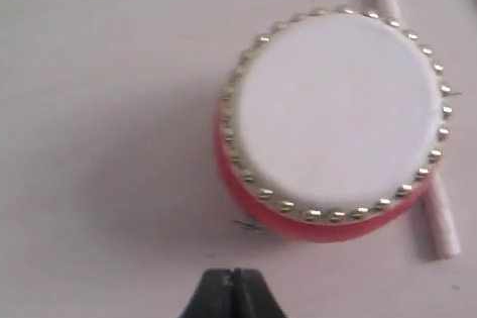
(1) Suppose the robot picks up the drumstick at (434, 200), then the drum. Which way does its hand move between the picks, left or right?
Solution: Left
(2) Which side edge, right or left, could the drumstick reach only after the longer sideways trip?
Solution: Left
